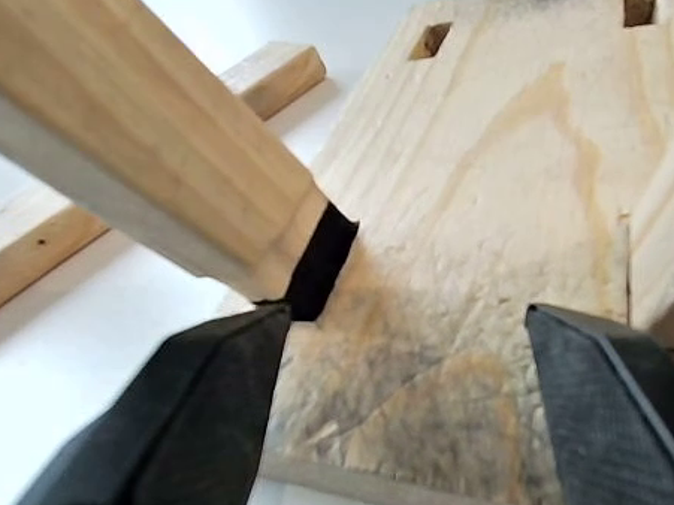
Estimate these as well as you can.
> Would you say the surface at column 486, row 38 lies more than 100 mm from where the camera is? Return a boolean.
true
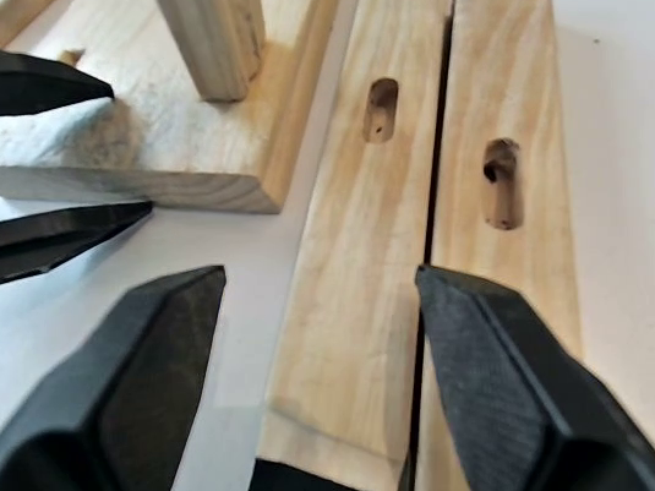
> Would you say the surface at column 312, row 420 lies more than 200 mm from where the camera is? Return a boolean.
false
